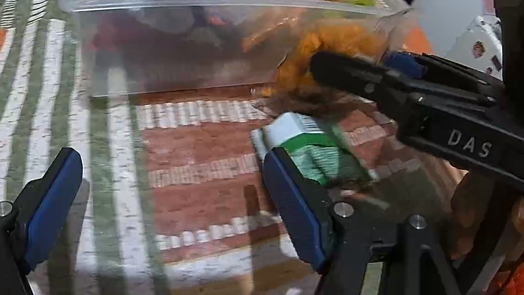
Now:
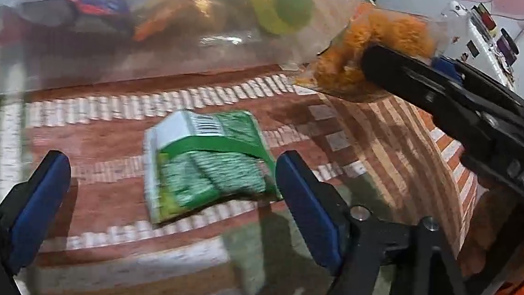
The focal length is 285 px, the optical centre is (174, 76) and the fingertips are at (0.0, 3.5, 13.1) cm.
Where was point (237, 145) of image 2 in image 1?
[335, 141]
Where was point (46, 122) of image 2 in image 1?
[158, 124]
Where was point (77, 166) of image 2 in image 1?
[193, 165]
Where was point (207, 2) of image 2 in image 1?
[297, 18]
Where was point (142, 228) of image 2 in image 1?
[262, 217]
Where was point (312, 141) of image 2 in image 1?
[380, 141]
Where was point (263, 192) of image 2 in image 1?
[357, 181]
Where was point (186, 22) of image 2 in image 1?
[279, 36]
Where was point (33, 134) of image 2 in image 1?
[146, 135]
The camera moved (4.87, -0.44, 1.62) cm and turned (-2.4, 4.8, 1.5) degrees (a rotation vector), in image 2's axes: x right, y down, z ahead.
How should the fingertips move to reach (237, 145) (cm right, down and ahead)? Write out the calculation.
In image 1: (335, 141)
Lens distortion: too large to triangulate
Depth by eye ~ 13.0 cm
Right of the camera ~ 3.0 cm
Down from the camera ~ 3.3 cm
Offset = (right, down, depth) - fingertips = (3.0, 3.3, 13.0) - (0.0, 3.5, 13.1) = (3.0, -0.2, -0.1) cm
Would closing now pinch that exact spot? maybe
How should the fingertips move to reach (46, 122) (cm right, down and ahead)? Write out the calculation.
In image 1: (158, 124)
Lens distortion: too large to triangulate
Depth by eye ~ 14.5 cm
Right of the camera ~ -7.1 cm
Down from the camera ~ 2.5 cm
Offset = (right, down, depth) - fingertips = (-7.1, 2.5, 14.5) - (0.0, 3.5, 13.1) = (-7.1, -1.0, 1.4) cm
Would closing now pinch that exact spot? no
